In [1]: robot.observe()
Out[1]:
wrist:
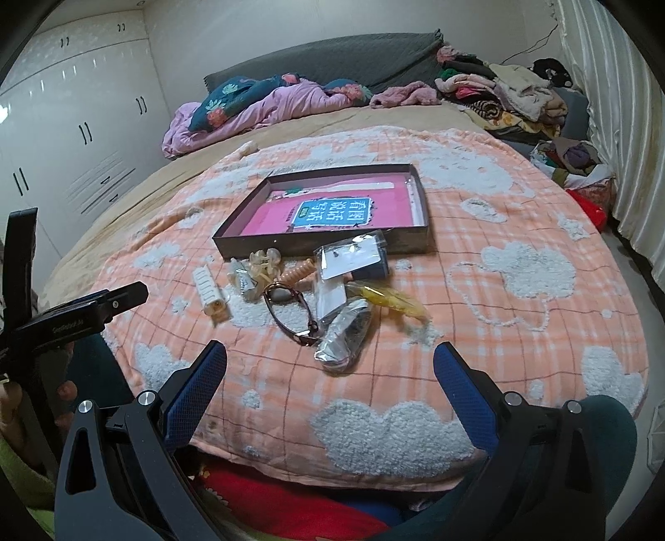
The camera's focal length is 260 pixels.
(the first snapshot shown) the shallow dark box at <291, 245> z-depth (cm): 33
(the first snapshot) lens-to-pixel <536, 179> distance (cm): 39
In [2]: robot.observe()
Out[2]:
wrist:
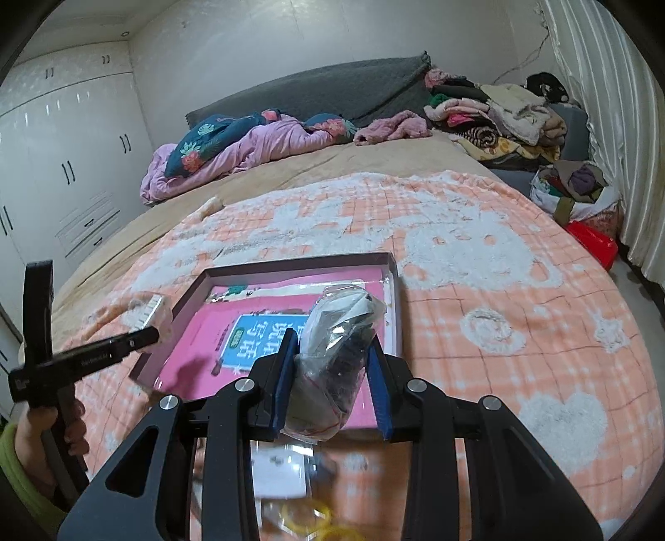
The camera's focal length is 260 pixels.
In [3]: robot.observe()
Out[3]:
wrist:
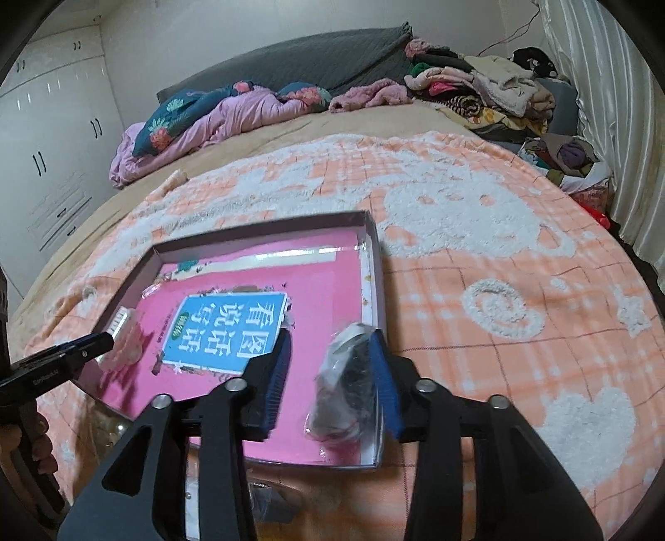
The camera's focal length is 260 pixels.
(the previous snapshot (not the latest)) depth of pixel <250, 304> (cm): 35
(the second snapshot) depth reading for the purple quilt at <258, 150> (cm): 133
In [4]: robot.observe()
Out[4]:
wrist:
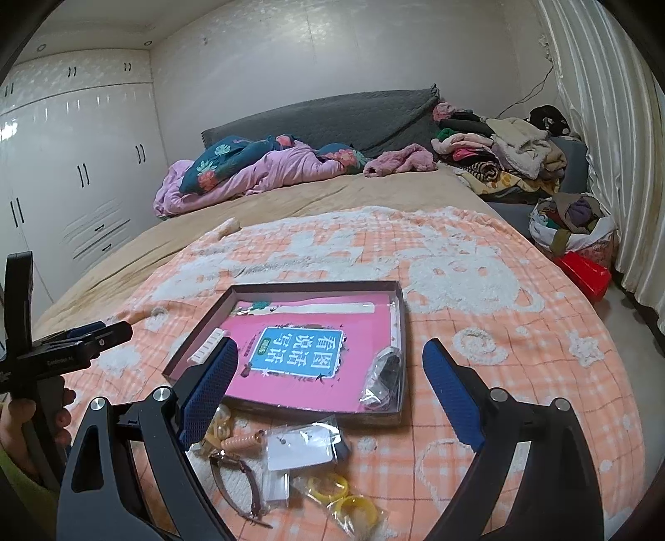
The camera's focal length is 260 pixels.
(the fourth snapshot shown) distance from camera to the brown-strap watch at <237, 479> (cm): 19
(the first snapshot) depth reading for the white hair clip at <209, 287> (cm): 29
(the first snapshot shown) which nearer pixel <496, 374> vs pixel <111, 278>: pixel <496, 374>
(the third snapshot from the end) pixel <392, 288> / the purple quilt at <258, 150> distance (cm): 136
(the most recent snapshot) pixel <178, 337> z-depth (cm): 39
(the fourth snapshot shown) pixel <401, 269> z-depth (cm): 48
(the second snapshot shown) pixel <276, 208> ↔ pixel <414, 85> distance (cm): 165
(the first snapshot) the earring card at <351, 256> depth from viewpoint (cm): 27
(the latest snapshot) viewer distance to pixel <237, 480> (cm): 19
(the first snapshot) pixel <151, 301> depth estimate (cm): 34
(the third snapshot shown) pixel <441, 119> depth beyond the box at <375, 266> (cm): 53
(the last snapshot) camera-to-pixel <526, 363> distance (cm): 24
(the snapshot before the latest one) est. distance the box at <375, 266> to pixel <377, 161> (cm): 35
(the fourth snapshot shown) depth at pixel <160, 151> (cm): 222
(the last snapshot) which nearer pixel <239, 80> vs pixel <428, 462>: pixel <428, 462>
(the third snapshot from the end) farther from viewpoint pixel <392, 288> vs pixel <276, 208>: pixel <276, 208>
